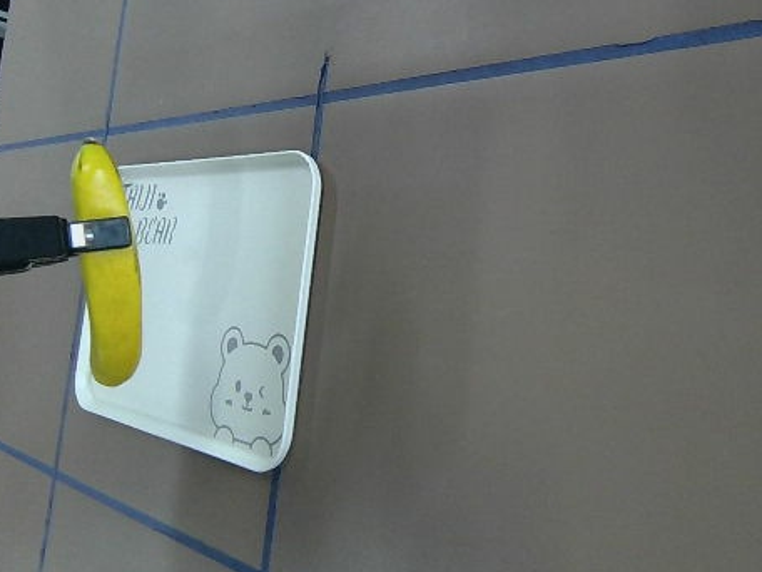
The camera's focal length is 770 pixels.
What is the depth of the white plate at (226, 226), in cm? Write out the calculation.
Actual size ≈ 26.9 cm
Edge pixels: (179, 442), (214, 159)
Apparent size = √((214 - 179)² + (442 - 159)²) = 285 px
Depth = focal length · actual size / apparent size = 770 · 26.9 / 285 = 72.7 cm
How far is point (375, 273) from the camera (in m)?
0.593
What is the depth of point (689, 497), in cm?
41.2
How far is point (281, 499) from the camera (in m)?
0.623
